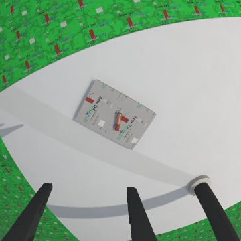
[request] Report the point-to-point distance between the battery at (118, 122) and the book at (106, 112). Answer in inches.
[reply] approx. 1.4 inches
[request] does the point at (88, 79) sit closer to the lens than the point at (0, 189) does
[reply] yes
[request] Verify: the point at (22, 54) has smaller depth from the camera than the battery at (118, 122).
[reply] no
